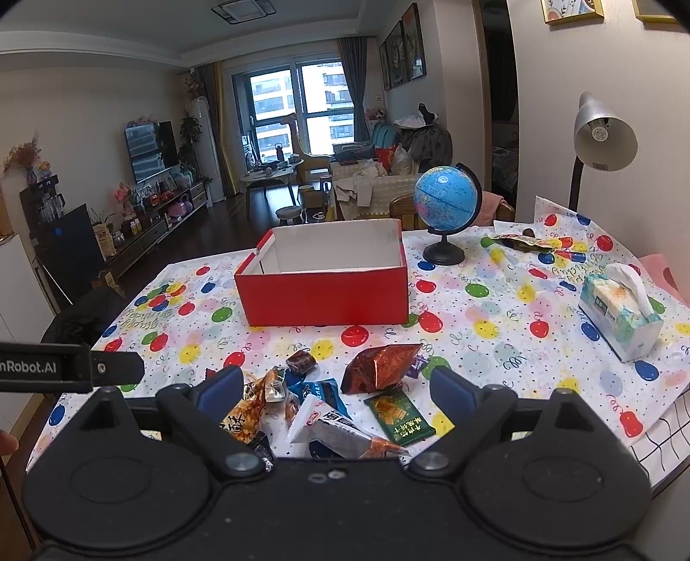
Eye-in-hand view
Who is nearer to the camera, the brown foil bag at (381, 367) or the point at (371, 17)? The brown foil bag at (381, 367)
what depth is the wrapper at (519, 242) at 27.7 inches
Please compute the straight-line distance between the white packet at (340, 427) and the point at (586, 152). 25.5 inches
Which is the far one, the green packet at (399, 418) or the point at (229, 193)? The point at (229, 193)
